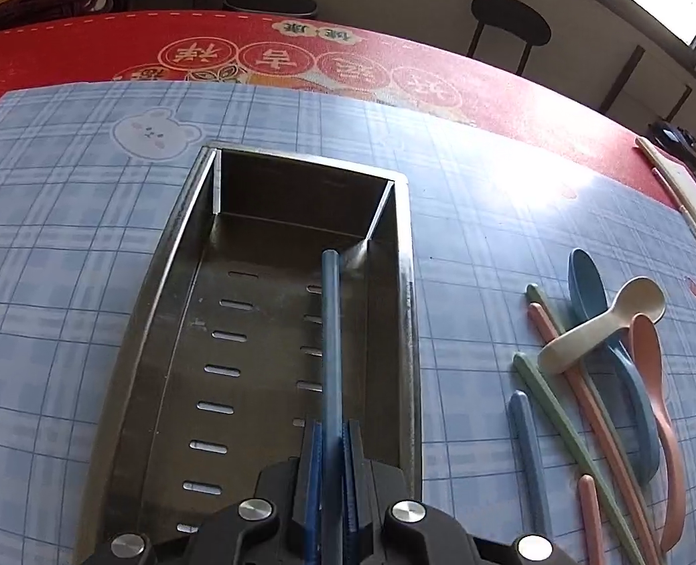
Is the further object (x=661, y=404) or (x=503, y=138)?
(x=503, y=138)

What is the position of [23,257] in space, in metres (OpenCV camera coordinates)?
(-0.163, -0.018, 0.161)

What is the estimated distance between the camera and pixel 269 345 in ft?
0.550

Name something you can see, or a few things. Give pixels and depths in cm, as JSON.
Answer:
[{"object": "perforated steel tray", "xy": [410, 308], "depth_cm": 14.7}, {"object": "blue chopstick", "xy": [330, 348], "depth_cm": 13.6}, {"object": "cream spoon", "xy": [604, 324], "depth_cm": 20.2}]

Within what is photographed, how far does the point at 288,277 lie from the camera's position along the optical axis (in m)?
0.190

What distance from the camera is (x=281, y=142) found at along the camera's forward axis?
0.831ft

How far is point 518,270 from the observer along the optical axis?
0.777ft

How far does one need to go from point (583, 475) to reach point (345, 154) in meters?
0.232

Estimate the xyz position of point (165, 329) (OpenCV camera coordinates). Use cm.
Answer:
(-6.6, 1.6, 13.9)

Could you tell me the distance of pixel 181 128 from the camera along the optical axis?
24.3 centimetres

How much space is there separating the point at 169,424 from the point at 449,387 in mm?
120

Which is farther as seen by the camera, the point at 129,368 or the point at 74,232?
the point at 74,232

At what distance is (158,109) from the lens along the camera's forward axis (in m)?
0.252

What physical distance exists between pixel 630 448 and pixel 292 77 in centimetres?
36.2

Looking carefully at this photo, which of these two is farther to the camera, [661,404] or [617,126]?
[617,126]

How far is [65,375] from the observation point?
5.36 inches

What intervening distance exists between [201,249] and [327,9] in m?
1.095

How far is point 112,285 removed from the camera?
0.166 meters
